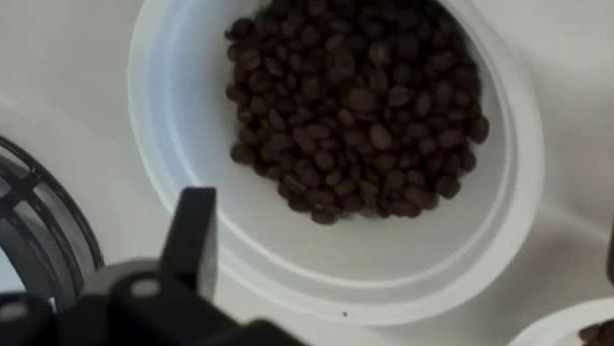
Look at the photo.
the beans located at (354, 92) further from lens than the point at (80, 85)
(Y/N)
N
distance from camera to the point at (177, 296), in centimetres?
11.3
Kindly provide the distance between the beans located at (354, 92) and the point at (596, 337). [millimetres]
138
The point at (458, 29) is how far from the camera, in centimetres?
26.3
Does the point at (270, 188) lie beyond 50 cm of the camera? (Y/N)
N
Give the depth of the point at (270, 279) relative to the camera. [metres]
0.300
